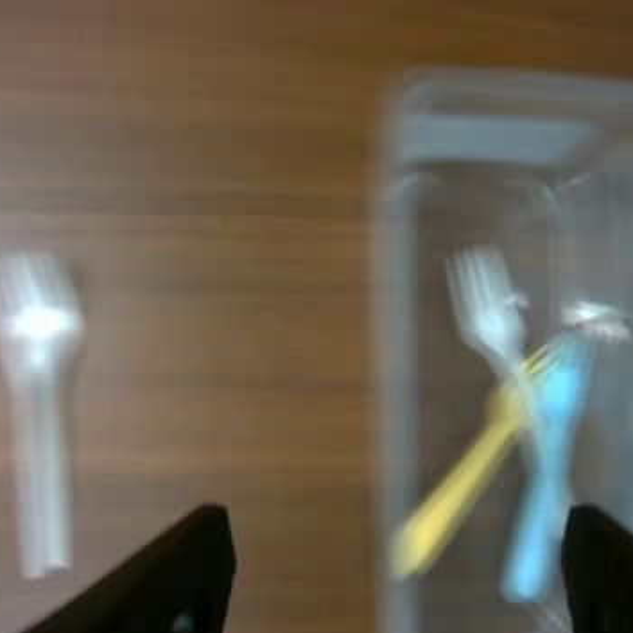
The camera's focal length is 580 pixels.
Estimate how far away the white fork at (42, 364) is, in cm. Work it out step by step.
Actual span ≈ 16.5 cm
Edges: (29, 253), (67, 566)
Span in pixels = √((67 - 29)² + (566 - 253)²) = 315 px
Distance from the camera = focal length × actual span / span in pixels = 580 × 16.5 / 315 = 30.4 cm
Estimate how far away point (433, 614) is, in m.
0.337
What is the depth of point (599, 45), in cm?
36.6
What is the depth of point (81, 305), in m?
0.307
